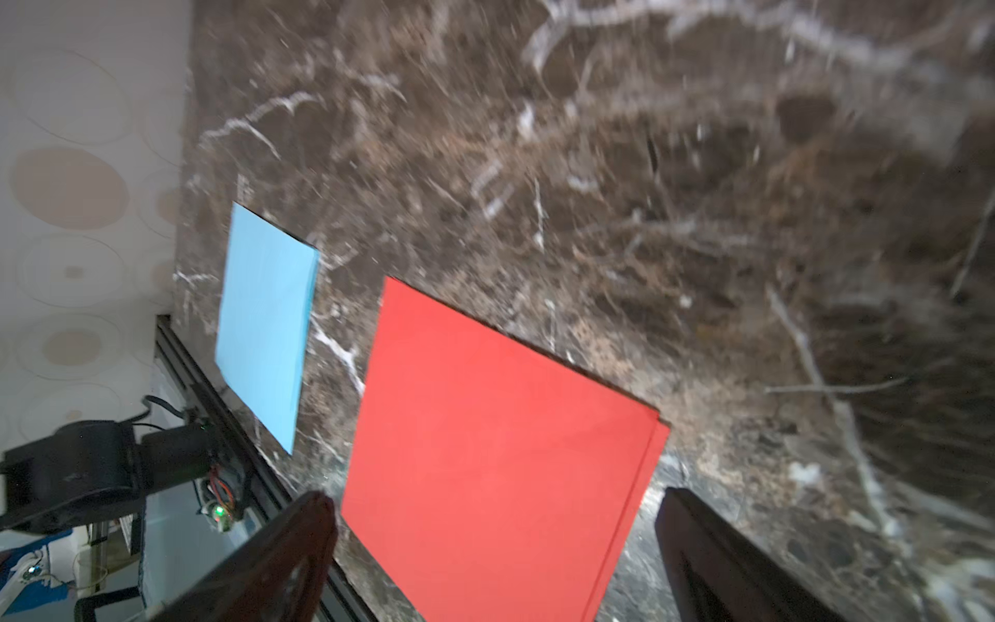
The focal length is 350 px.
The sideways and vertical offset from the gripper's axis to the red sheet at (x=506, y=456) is 0.5cm to the right and 6.9cm down.
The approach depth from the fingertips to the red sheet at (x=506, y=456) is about 7.9cm.
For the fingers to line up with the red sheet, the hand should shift 0.5cm to the right.
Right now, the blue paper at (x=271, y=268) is 35.0cm from the gripper tips.
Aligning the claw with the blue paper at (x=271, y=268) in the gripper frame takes 22.7cm to the left and 3.4cm down.
